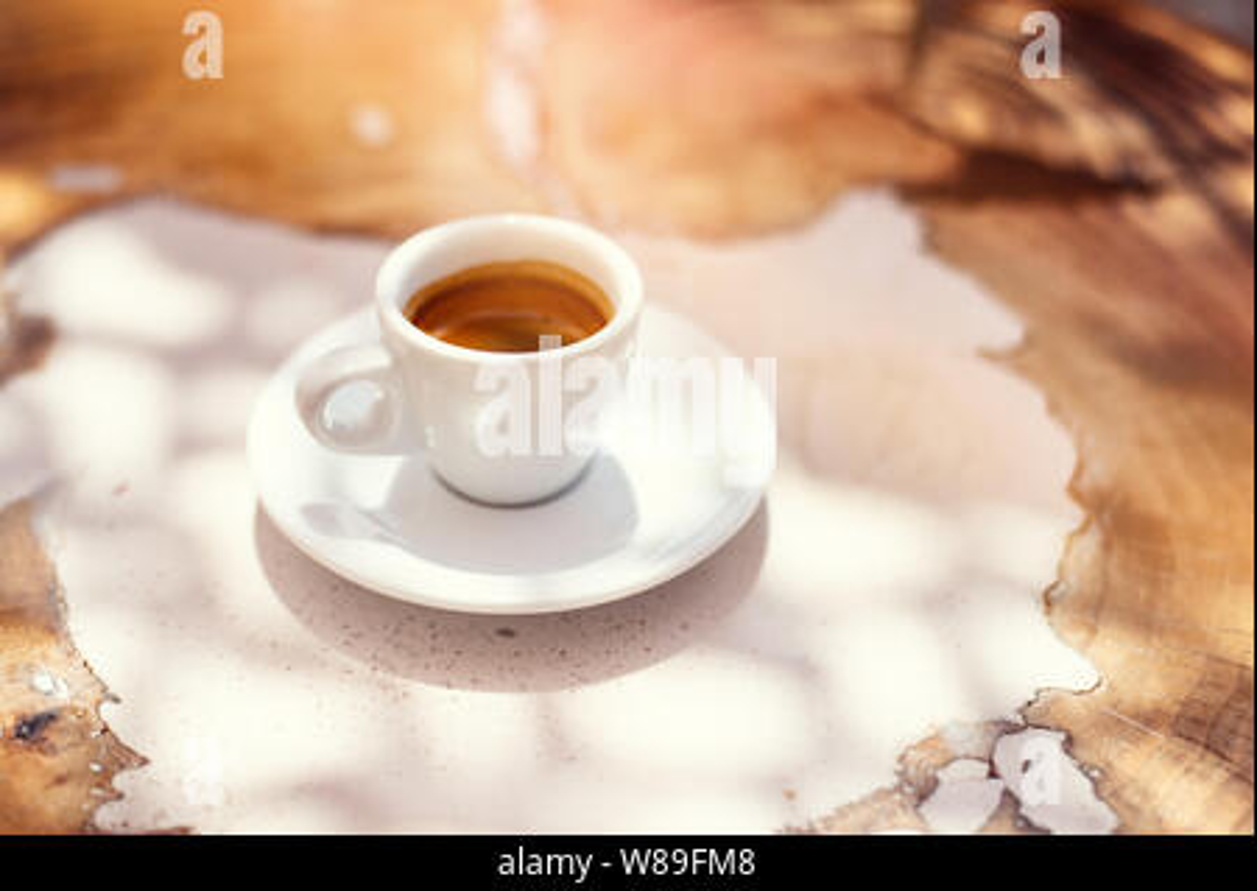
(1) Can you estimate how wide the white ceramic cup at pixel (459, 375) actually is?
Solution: approximately 6.8 cm
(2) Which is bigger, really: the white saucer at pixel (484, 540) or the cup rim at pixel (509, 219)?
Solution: the white saucer
